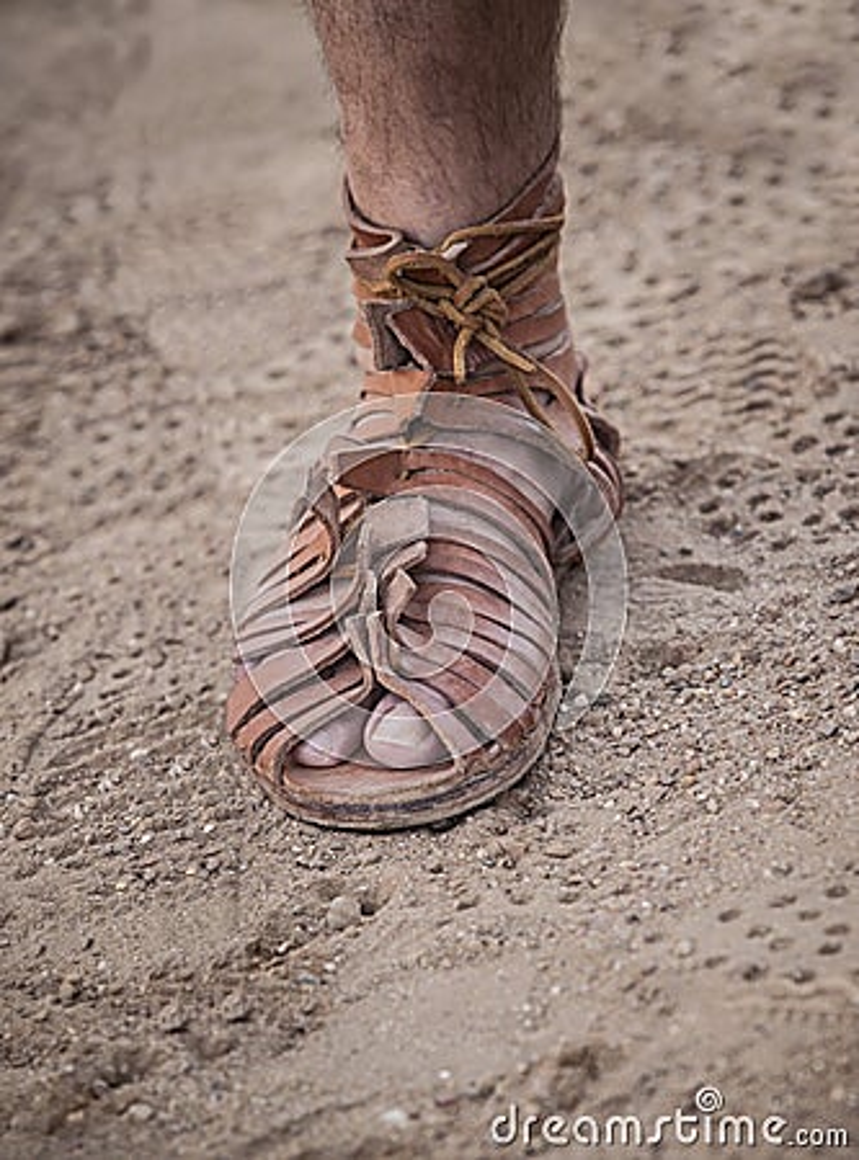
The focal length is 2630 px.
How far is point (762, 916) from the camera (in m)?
0.77
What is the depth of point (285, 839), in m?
0.86
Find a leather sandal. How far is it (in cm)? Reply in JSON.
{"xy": [434, 534], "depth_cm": 86.1}
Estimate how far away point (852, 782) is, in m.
0.81
